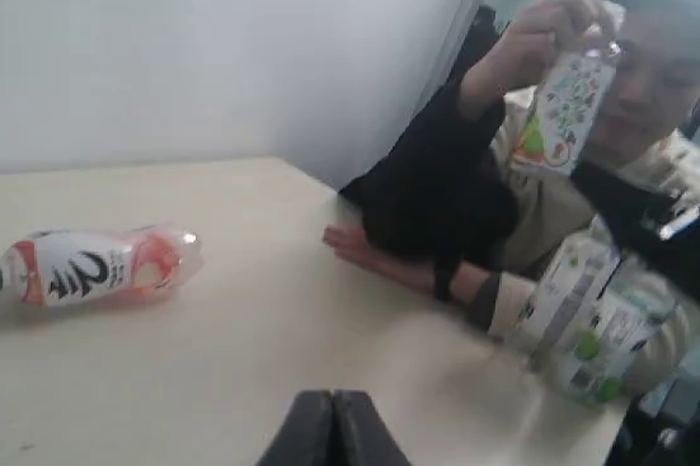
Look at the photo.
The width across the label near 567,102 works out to 5.2cm.
